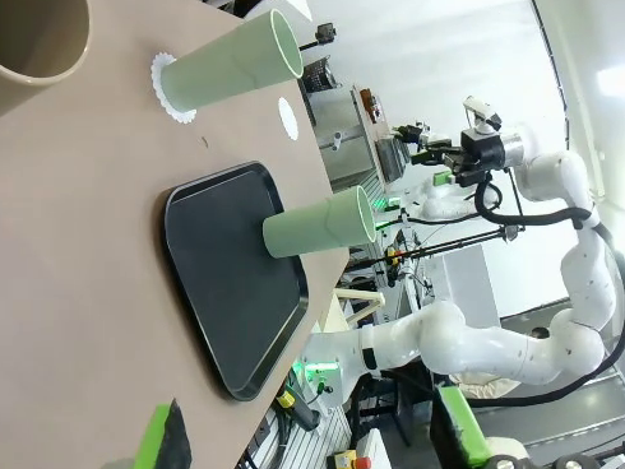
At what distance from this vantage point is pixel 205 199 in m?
0.561

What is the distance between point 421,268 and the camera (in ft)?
8.643

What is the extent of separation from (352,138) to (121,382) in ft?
6.790

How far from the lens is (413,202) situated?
106.23 inches

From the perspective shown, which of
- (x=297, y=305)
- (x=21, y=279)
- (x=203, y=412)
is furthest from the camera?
(x=297, y=305)

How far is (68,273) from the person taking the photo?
1.087 ft

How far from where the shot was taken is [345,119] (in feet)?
9.297

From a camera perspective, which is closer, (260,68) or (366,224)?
(260,68)

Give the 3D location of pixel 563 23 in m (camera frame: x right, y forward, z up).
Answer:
(2.118, 3.236, 1.802)

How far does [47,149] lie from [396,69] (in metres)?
2.890

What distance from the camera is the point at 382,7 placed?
2754 millimetres

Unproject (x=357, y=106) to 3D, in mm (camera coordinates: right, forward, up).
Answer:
(219, 2183, 623)

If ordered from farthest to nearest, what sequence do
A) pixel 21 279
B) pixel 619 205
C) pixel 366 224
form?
1. pixel 619 205
2. pixel 366 224
3. pixel 21 279

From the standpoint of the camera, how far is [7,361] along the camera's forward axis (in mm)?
255

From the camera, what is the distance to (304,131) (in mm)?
1048

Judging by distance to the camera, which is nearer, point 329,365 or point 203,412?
point 203,412

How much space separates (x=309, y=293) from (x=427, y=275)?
1921mm

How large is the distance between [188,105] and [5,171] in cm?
28.6

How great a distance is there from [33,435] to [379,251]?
236.2 centimetres

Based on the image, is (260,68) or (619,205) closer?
(260,68)

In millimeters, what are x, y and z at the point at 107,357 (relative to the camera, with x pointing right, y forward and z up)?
(-169, 348, -101)

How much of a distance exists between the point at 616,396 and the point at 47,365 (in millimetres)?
4124

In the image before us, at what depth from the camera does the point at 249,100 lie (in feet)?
2.556
